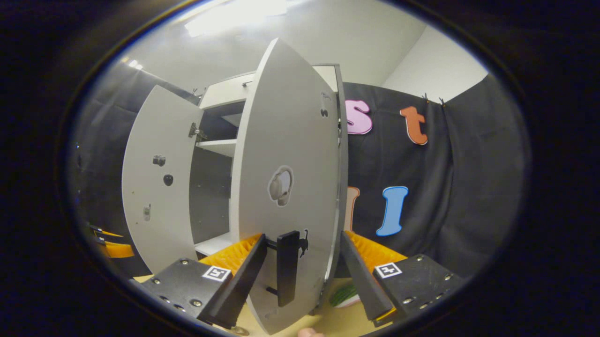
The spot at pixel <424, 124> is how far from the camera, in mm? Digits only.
627
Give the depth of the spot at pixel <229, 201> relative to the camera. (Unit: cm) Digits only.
66.4
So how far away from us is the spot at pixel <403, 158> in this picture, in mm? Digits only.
646
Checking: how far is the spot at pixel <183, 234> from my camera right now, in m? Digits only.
0.357
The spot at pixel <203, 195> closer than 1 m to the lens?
yep
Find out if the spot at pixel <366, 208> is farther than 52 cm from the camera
yep
